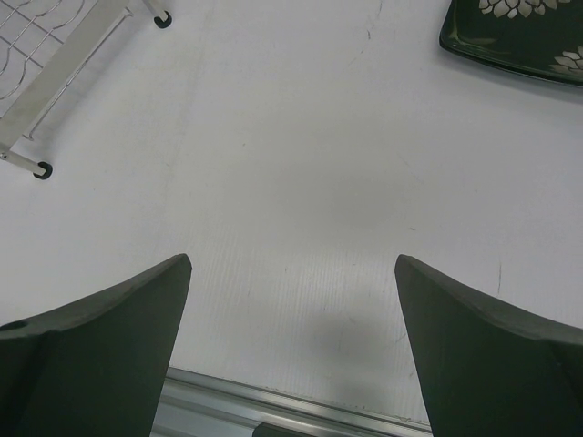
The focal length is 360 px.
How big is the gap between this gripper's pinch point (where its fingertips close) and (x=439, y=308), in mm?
63

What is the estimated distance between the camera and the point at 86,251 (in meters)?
0.427

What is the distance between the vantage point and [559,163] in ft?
1.156

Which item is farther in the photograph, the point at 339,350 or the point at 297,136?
the point at 297,136

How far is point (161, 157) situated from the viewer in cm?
43.8

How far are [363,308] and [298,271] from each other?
76 mm

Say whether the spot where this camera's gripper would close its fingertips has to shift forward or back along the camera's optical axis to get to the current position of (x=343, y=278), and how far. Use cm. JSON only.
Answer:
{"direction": "forward", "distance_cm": 21.7}

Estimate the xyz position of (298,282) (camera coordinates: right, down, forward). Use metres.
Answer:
(0.006, 0.062, 0.373)

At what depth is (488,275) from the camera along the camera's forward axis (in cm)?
34.2

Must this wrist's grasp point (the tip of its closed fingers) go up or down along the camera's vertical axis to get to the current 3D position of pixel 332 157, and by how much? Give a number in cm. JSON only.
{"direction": "up", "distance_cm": 9.1}

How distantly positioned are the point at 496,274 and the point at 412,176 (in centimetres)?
12.7

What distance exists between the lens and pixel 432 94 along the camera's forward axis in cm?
39.3

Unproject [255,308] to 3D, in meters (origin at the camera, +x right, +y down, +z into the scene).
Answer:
(-0.039, 0.090, 0.375)

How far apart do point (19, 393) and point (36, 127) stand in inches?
21.46

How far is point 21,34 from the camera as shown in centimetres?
51.5

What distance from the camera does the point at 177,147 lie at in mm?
436

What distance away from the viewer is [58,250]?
43.5 centimetres

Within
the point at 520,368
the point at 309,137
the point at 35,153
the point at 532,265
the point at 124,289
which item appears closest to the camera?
the point at 520,368

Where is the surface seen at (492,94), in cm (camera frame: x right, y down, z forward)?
(21.6, -14.0, 38.0)

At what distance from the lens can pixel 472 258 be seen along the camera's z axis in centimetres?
34.8

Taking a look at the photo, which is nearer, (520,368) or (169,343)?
(520,368)

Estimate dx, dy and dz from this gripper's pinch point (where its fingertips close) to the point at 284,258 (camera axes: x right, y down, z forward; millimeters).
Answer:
(-7, 20, 232)

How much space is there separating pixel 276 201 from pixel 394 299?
16.3 cm

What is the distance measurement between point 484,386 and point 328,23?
45.8 centimetres

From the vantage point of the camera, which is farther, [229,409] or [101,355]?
[229,409]

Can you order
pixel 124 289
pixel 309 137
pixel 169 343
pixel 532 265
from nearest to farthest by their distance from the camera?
pixel 124 289, pixel 169 343, pixel 532 265, pixel 309 137

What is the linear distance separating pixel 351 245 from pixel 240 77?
0.823 feet
